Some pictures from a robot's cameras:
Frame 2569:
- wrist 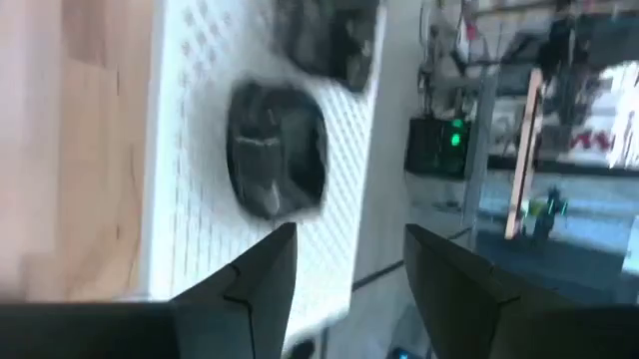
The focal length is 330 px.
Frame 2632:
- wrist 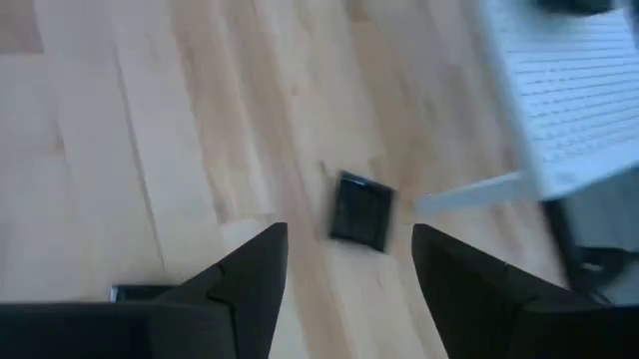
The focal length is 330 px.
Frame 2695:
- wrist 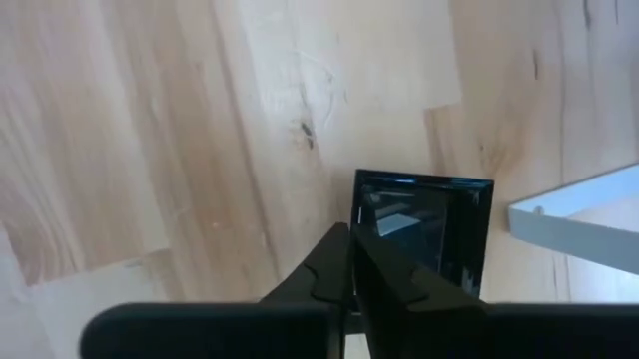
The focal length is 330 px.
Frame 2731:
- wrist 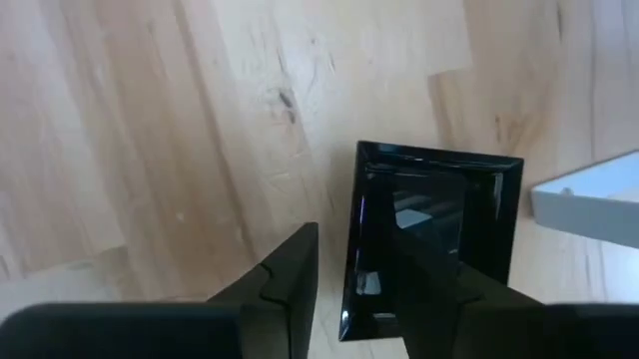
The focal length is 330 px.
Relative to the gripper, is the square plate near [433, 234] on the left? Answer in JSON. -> {"estimate": false}
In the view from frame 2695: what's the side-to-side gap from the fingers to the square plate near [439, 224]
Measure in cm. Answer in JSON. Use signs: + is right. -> {"right_cm": 3.6}
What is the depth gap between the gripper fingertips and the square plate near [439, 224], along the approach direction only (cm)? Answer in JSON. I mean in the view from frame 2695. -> {"estimate_cm": 1.6}
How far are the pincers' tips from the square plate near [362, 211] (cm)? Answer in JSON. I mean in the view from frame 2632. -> {"estimate_cm": 19.3}
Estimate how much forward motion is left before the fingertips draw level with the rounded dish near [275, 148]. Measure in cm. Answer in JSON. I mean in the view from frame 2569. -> {"estimate_cm": 12.1}
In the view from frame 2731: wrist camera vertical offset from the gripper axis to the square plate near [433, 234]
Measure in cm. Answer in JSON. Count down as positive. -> {"down_cm": -0.2}
